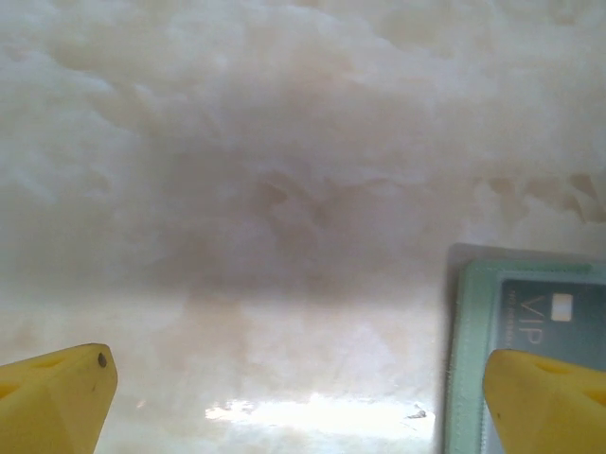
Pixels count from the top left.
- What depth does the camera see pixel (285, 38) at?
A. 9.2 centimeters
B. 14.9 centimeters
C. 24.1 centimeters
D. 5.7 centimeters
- B
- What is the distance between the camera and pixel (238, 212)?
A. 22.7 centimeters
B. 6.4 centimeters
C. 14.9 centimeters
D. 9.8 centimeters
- C
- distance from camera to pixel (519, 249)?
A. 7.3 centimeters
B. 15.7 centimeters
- B
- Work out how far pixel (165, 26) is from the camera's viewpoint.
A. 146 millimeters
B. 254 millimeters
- A
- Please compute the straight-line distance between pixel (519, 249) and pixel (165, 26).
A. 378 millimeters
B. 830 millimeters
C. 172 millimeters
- C
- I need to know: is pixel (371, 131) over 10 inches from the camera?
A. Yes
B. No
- B
